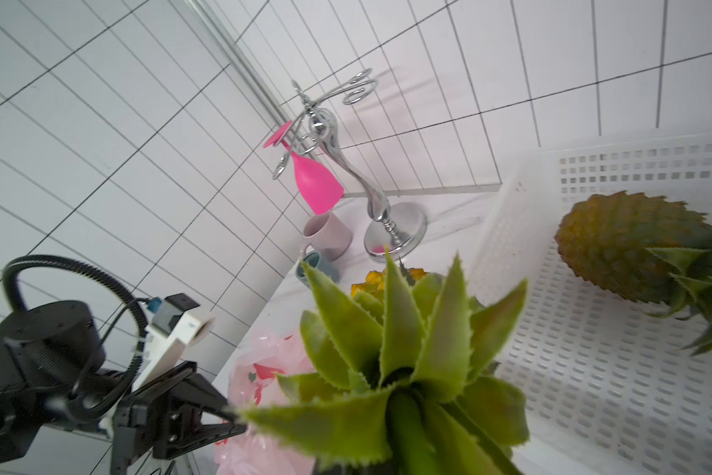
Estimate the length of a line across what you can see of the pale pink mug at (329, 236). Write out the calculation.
Physical size ≈ 12.2 cm
Opposite edges: (303, 233), (351, 239)
Size in the image = √((351 − 303)² + (239 − 233)²) = 48 px
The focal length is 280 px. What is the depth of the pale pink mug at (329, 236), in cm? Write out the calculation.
Distance = focal length × physical size ÷ size in the image = 280 × 12.2 ÷ 48 = 71.2 cm
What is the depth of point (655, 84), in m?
0.333
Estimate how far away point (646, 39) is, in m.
0.311
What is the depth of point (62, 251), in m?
0.536
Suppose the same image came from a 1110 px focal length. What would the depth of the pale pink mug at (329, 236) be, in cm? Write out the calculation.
Distance = focal length × physical size ÷ size in the image = 1110 × 12.2 ÷ 48 = 282.1 cm
